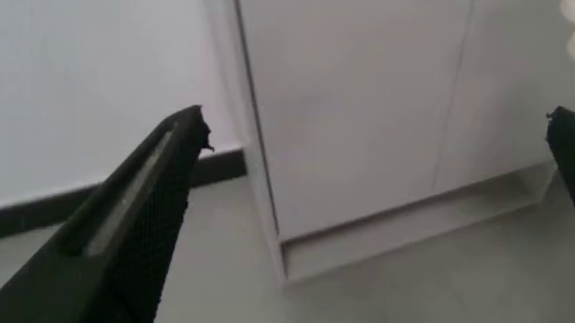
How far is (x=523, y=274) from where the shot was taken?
619mm

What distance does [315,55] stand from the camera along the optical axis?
0.359m

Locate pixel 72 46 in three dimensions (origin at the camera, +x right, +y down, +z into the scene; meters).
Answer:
(-0.242, -0.130, 0.533)

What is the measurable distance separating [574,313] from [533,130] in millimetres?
263

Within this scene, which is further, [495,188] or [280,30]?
[495,188]

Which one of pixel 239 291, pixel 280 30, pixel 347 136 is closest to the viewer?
pixel 280 30

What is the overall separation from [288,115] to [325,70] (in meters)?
0.051

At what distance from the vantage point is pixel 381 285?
2.030 feet

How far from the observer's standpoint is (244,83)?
0.362 m

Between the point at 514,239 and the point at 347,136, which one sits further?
the point at 514,239

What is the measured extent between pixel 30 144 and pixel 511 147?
1.988ft

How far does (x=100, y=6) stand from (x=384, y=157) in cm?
34.9

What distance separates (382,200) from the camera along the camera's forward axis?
21.19 inches

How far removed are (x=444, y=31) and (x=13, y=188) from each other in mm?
584

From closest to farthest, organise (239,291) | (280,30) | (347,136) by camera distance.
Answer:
(280,30) → (347,136) → (239,291)

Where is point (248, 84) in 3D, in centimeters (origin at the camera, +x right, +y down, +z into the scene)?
(-3.1, -6.1, 36.0)

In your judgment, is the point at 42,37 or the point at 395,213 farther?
the point at 395,213

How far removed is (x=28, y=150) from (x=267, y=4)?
440 mm

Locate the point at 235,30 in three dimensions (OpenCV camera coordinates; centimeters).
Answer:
(-3.7, -9.4, 32.4)

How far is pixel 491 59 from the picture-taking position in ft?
1.375

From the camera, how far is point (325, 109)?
40.5 centimetres

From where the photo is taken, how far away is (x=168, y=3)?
0.524 metres

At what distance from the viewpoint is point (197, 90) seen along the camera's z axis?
2.026 feet
